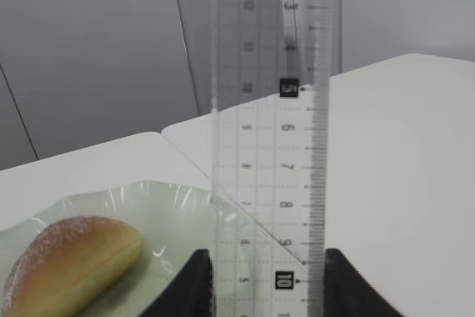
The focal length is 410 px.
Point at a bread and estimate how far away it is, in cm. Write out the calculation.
Position in the image: (66, 269)
Opposite edges: (36, 236), (92, 301)
Apparent size = √((92 − 36)² + (301 − 236)²) = 86 px
Physical size ≈ 6.4 cm
Depth = focal length × physical size / apparent size = 410 × 6.4 / 86 = 30.5 cm
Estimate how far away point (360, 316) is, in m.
0.081
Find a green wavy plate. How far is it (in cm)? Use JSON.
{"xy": [167, 208], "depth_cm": 38.2}
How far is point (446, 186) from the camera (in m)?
0.434
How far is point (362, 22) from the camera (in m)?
1.045
